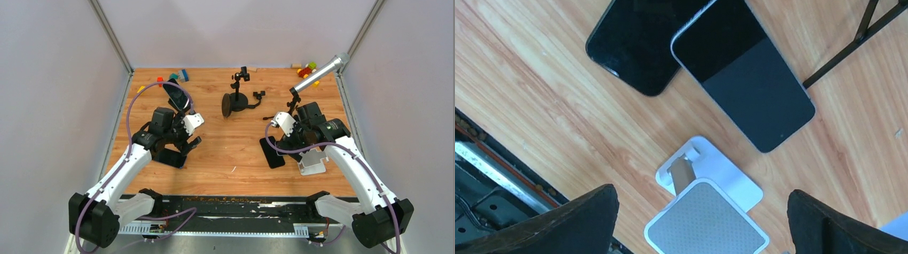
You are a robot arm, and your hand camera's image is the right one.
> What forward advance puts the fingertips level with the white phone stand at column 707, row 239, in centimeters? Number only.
0.9
